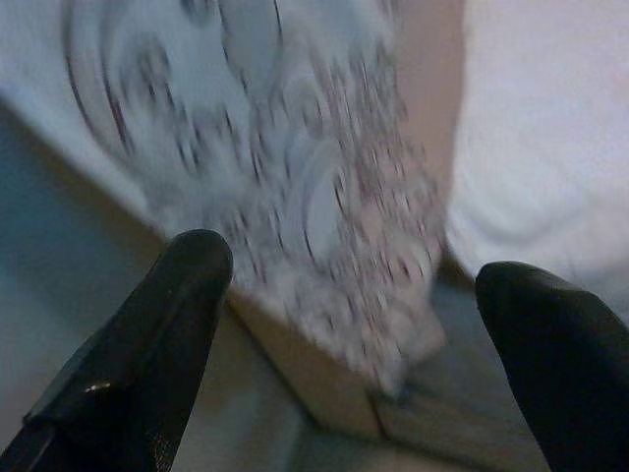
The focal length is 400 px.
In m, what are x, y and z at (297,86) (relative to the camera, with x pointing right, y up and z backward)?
(-0.009, 0.060, -0.161)

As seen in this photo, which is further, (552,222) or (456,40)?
(456,40)

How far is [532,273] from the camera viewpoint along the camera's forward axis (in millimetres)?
87

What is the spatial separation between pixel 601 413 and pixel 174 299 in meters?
0.071

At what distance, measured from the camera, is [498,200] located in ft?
0.963

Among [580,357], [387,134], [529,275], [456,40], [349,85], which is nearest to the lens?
[580,357]

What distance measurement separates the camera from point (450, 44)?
37.5 cm

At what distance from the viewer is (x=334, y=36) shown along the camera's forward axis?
0.188m

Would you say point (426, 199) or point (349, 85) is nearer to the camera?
point (349, 85)

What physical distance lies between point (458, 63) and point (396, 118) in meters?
0.160

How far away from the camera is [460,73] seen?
0.359m

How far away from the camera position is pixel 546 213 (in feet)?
0.933

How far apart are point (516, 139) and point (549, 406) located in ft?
0.961

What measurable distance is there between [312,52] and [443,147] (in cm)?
16.3

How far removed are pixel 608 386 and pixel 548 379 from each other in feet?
0.045

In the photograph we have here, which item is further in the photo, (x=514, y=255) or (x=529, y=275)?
(x=514, y=255)

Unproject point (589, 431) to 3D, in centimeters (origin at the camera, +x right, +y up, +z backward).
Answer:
(4.3, -3.1, -6.5)

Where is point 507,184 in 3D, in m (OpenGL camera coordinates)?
(0.141, 0.038, -0.299)

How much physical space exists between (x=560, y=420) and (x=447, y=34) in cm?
38.9

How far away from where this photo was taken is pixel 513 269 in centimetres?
9.3

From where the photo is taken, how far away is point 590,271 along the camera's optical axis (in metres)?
0.270

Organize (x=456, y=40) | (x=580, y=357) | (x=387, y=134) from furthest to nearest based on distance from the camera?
(x=456, y=40) → (x=387, y=134) → (x=580, y=357)

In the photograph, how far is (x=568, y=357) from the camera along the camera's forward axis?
0.225 feet
